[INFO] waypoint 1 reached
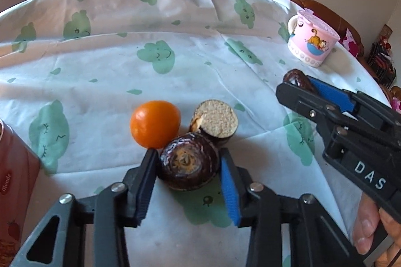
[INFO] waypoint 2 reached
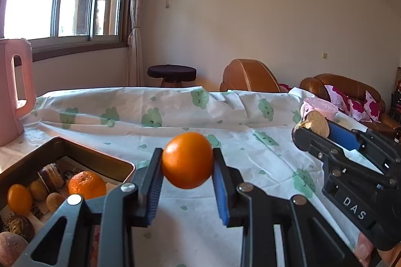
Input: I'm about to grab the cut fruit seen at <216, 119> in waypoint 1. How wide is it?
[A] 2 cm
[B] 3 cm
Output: B
